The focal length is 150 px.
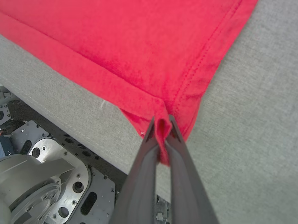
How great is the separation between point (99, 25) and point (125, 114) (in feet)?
0.277

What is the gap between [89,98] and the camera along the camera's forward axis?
0.516ft

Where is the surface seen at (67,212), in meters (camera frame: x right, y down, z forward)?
(-0.183, 0.227, 0.350)

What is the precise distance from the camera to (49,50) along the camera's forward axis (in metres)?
0.156

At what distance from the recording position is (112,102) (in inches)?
5.51

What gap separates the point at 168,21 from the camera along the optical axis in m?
0.122

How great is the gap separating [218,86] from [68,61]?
14.2cm

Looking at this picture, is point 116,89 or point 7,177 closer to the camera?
point 116,89

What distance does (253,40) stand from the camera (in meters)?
0.119

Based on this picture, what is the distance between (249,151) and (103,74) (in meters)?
0.143

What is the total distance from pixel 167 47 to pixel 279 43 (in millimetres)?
94

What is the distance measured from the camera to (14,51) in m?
0.187

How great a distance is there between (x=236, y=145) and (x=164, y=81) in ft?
0.267

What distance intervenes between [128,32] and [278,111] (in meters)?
0.143

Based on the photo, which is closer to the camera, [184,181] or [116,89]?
[184,181]

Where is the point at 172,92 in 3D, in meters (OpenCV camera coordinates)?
(0.019, -0.016, 0.123)

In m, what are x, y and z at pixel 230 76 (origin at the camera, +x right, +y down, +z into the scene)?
(0.069, -0.030, 0.123)

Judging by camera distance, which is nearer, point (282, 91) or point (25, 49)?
point (282, 91)

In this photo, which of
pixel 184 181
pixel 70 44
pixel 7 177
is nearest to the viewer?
pixel 184 181

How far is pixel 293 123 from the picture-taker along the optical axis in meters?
0.113

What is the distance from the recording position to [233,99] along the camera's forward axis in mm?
123

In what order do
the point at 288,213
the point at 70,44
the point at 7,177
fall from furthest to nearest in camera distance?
the point at 7,177
the point at 70,44
the point at 288,213

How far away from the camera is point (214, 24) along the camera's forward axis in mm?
113
